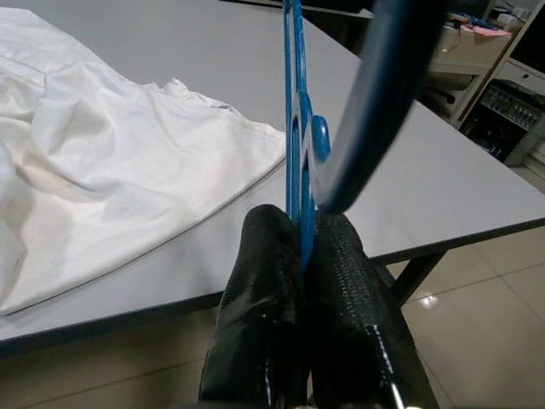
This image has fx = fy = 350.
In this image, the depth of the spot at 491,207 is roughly 0.327 metres.
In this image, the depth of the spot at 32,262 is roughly 0.186 metres.
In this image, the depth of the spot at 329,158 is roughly 0.064 metres.
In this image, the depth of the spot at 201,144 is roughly 0.301 metres.
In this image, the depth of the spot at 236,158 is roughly 0.297 metres.
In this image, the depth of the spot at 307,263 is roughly 0.069 metres.
